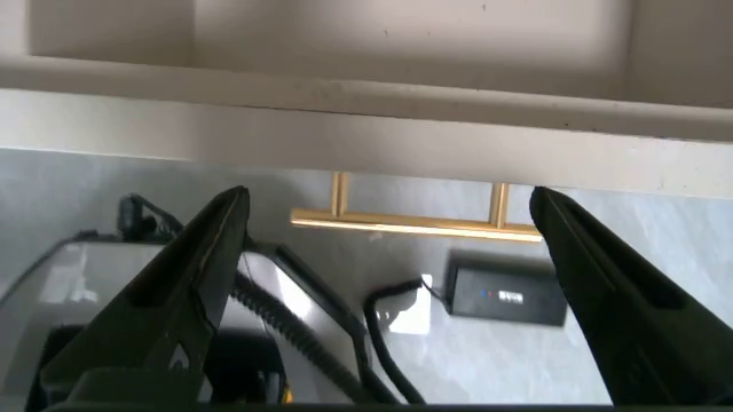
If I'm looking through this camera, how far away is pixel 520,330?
68.7 centimeters
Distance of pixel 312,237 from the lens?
66.1 centimeters
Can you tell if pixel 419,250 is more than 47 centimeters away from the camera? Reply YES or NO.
YES
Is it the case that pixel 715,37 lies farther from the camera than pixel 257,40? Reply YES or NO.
NO
